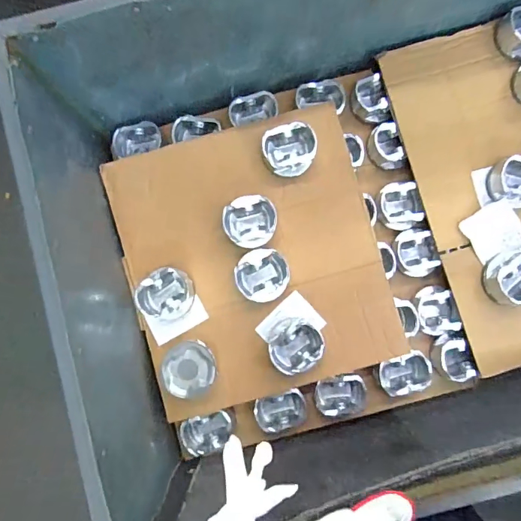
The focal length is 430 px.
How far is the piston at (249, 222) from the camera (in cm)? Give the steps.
Opposite edges: (221, 221), (277, 221)
Actual size ≈ 10.3 cm
Size in the image = 277 - 221 = 56 px
Depth = focal length · actual size / size in the image = 430 · 10.3 / 56 = 79.1 cm
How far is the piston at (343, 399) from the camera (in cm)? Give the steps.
Opposite edges: (314, 395), (366, 395)
Actual size ≈ 10.0 cm
Size in the image = 366 - 314 = 52 px
Depth = focal length · actual size / size in the image = 430 · 10.0 / 52 = 82.7 cm
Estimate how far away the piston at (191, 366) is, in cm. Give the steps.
Opposite edges: (188, 340), (188, 399)
Actual size ≈ 10.4 cm
Size in the image = 399 - 340 = 59 px
Depth = focal length · actual size / size in the image = 430 · 10.4 / 59 = 75.8 cm
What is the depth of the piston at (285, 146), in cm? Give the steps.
Opposite edges: (292, 122), (292, 178)
Actual size ≈ 10.2 cm
Size in the image = 178 - 122 = 56 px
Depth = focal length · actual size / size in the image = 430 · 10.2 / 56 = 78.3 cm
